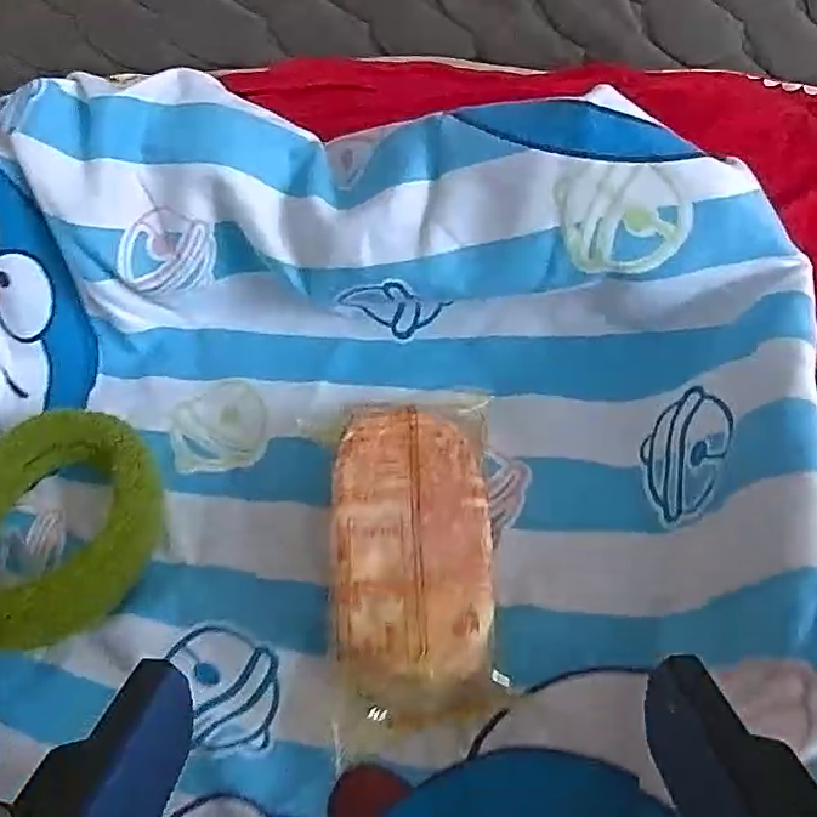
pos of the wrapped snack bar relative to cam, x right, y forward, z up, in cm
-0.3, 17.4, -2.0

